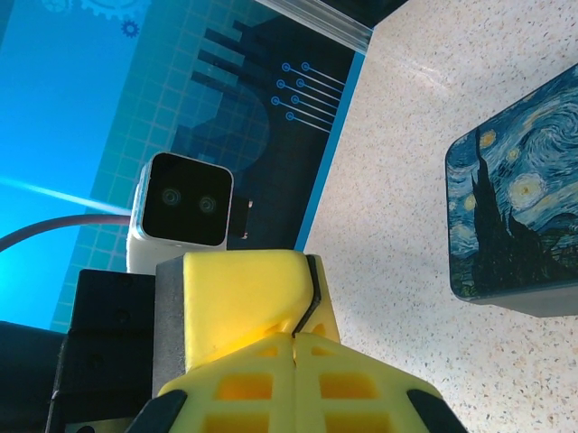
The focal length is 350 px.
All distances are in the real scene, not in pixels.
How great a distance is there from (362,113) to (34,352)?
1.914 ft

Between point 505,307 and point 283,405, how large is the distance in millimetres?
230

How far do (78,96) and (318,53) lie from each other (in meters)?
0.473

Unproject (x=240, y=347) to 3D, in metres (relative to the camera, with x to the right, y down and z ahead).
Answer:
(-0.012, 0.032, 0.088)

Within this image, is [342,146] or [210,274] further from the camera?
[342,146]

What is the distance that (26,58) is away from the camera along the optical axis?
0.593 metres

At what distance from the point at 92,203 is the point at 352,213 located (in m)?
0.471

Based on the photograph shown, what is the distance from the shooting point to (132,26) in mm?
637

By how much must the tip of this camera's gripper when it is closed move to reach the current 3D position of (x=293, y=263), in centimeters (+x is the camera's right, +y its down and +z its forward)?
(0.0, -2.3, 0.1)

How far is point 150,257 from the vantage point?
0.168 meters

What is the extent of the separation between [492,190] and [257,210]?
0.548 metres

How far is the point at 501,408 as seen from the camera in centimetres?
26.0

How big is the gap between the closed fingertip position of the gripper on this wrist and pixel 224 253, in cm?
3.3

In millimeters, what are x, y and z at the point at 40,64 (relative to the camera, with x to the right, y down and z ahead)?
(-429, -267, 599)

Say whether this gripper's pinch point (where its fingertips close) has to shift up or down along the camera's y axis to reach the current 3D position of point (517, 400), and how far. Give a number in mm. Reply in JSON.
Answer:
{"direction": "down", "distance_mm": 96}

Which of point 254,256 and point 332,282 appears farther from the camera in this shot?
point 332,282

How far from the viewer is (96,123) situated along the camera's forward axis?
63.5cm

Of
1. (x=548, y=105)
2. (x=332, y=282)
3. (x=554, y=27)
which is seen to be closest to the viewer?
(x=548, y=105)

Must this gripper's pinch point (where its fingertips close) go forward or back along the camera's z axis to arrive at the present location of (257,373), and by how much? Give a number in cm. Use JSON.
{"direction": "back", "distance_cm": 2.1}

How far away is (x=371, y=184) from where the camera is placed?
20.91 inches

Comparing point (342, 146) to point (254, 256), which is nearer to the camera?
point (254, 256)

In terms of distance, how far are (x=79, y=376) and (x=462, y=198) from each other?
0.250 m

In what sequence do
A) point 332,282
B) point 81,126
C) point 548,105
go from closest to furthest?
point 548,105, point 332,282, point 81,126

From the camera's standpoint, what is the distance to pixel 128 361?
0.426 ft

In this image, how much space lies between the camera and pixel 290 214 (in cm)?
76.6

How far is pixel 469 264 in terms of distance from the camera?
235 millimetres

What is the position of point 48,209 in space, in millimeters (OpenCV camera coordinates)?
(-432, -19, 625)
